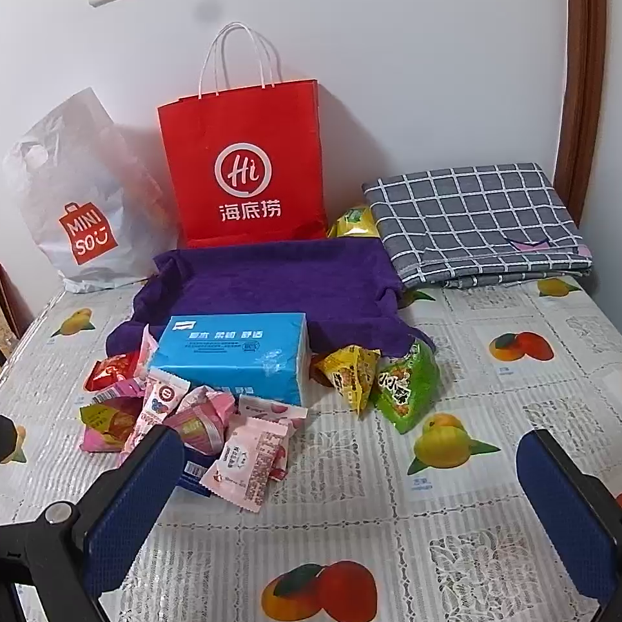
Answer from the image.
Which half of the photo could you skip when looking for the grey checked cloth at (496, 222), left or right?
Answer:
left
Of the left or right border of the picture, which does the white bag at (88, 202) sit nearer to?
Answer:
left
